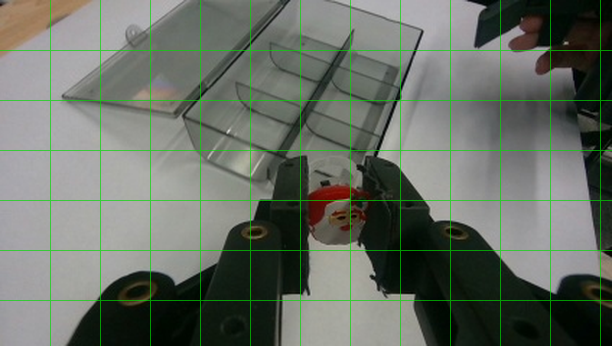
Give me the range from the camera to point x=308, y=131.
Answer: 0.25m.
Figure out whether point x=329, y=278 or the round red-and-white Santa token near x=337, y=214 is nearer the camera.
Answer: The round red-and-white Santa token near x=337, y=214.
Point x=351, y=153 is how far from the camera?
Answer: 0.25m.
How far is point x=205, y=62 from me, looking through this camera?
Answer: 0.29m.
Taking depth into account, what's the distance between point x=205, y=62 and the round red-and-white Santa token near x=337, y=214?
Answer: 0.25m.
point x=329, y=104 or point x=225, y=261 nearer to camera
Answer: Point x=225, y=261.
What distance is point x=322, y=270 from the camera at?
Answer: 0.20m.
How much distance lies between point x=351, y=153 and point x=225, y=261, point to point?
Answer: 0.19m.
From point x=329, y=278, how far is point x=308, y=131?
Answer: 0.11m.
